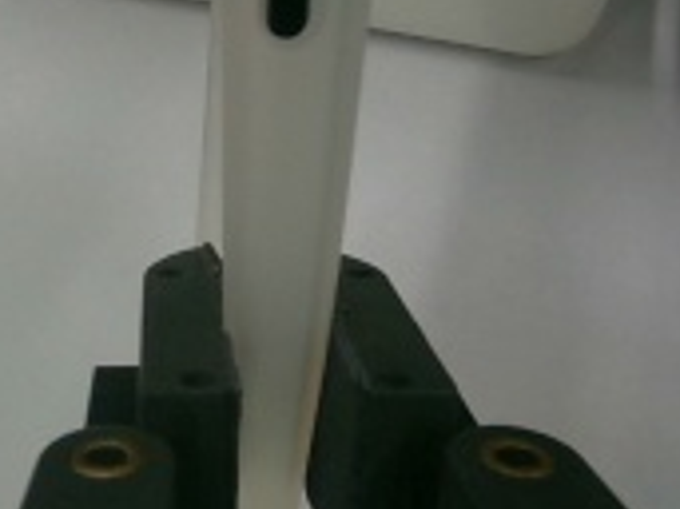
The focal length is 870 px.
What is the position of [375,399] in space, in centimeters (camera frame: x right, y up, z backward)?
(0.3, -1.3, -8.0)

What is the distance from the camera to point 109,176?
248 mm

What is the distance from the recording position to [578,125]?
27.4cm

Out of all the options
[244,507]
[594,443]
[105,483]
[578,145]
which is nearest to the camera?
[105,483]

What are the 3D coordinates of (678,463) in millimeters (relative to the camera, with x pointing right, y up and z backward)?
(73, -46, -204)

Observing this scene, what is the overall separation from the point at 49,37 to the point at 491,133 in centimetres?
15.0

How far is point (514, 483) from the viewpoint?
7.3 centimetres

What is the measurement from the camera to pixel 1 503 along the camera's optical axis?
182mm

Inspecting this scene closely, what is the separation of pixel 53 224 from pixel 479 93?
13.7cm

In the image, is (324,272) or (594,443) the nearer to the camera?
(324,272)

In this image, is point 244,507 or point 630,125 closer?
point 244,507

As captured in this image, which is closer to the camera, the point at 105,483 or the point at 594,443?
the point at 105,483

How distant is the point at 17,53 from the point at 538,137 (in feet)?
0.56

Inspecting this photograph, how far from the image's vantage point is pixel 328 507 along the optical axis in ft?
0.29

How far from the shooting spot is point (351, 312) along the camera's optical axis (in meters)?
0.10

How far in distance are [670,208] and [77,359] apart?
165 mm

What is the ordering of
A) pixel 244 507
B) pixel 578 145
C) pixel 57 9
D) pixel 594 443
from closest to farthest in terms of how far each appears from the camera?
pixel 244 507
pixel 594 443
pixel 578 145
pixel 57 9

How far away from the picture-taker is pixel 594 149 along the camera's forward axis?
26.8 centimetres

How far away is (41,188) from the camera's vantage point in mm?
243

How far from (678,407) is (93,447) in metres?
0.17

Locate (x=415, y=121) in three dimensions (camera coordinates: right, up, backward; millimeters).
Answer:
(22, 40, -271)

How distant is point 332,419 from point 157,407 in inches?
0.74

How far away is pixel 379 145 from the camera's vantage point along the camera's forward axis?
26.3 centimetres
